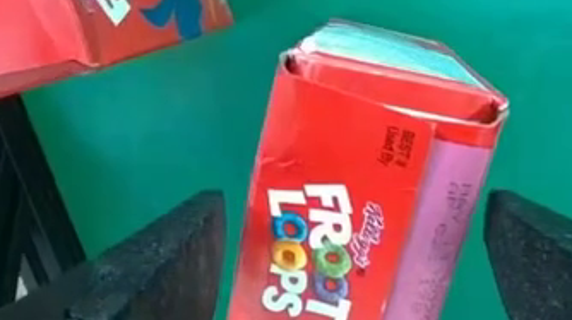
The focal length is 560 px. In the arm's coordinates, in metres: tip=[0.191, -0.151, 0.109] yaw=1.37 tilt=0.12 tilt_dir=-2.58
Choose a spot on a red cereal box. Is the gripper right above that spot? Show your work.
Red cereal box: pixel (387, 117)
Going straight down, the gripper lands at: (357, 213)
Offset right in the image ≈ 0.005 m
Offset up in the image ≈ 0.021 m
Image right, in the arm's axes = (cos(yaw), sin(yaw)) = (cos(1.37), sin(1.37)) = (0.199, 0.980)
Image up, in the arm's axes = (-sin(yaw), cos(yaw)) = (-0.980, 0.199)
Move = offset right × image right + offset up × image up = 0.005 × (0.199, 0.980) + 0.021 × (-0.980, 0.199) = (-0.020, 0.009) m
Target = tip + move = (0.191, -0.151) + (-0.020, 0.009) = (0.171, -0.142) m
Length of the move = √((-0.020)² + 0.009²) = 0.022 m
Lined up (within 0.02 m)? 0.022 ≥ 0.02, so no
